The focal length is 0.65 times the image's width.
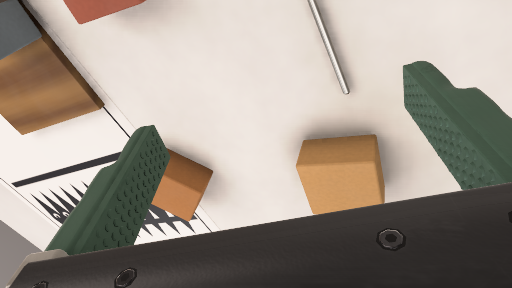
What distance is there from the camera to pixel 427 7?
0.959 feet

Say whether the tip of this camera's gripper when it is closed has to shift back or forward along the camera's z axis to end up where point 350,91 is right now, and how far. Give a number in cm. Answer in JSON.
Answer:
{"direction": "forward", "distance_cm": 21.5}

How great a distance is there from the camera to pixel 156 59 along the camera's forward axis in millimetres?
415

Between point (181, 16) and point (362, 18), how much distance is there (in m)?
0.19

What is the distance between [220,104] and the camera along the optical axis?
43.2 cm

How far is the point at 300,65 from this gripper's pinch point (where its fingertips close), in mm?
227

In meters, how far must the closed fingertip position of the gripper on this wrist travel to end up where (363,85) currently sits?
0.24

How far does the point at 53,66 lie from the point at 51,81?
31 millimetres

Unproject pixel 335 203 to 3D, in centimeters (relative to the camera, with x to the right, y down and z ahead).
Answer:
(9.9, 7.4, 41.7)

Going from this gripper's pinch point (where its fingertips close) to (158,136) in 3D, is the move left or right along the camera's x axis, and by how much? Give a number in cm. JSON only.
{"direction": "left", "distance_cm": 5.5}

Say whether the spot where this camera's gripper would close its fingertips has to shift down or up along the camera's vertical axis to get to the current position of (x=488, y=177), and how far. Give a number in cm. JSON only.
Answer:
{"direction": "down", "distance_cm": 2.1}

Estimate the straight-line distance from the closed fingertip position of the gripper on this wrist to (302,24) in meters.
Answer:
0.21

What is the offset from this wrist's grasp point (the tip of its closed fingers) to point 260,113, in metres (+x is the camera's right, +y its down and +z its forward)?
(-0.003, -0.026, 0.271)

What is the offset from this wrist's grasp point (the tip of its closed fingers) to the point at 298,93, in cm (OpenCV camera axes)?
(4.1, -4.5, 23.6)

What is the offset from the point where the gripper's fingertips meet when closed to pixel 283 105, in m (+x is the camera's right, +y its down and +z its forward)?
(0.025, -0.034, 0.253)

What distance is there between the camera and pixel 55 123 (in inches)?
21.28

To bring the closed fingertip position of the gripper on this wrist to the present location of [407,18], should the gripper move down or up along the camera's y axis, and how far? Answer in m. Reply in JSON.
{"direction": "up", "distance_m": 0.100}

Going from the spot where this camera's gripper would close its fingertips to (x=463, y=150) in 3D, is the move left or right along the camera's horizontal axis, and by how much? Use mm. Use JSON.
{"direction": "right", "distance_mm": 49}

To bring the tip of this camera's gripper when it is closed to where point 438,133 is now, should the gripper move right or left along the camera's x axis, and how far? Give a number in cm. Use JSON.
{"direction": "right", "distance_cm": 5.1}

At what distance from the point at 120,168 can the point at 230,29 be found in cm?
26.7
